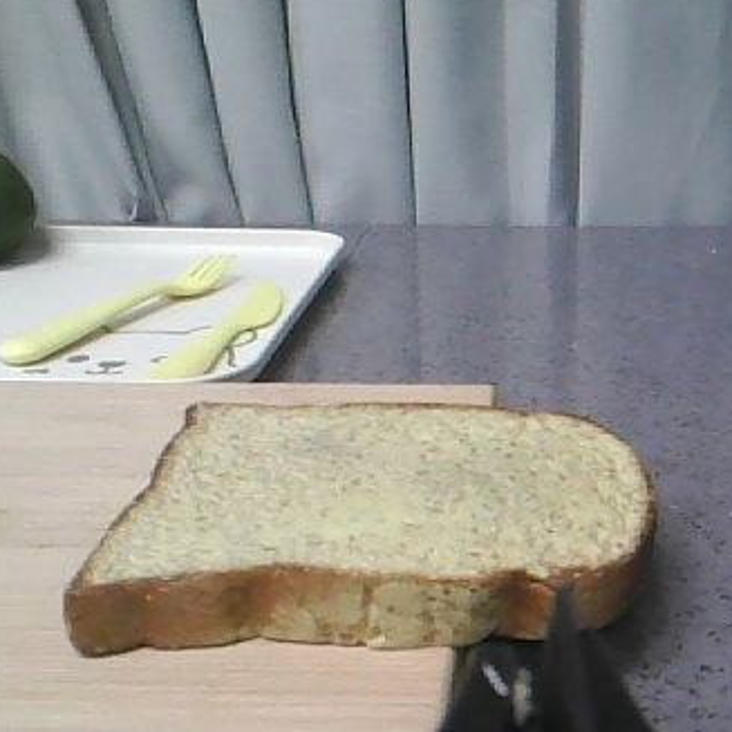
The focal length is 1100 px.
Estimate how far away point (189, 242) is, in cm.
67.6
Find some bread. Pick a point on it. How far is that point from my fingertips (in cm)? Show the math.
Where the fingertips would meet: at (547, 726), depth ≈ 11.7 cm
Bread: at (381, 520), depth ≈ 29.5 cm
Forward = object depth − fingertip depth = 29.5 − 11.7 = 17.8 cm
Right of the fingertips ≈ -4.0 cm
Down from the fingertips ≈ -0.6 cm
Straight-line distance = √(forward² + right² + down²) = √(17.8² + (-4.0)² + (-0.6)²) = 18.3 cm
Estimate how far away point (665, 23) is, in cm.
69.6
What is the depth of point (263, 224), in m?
0.76
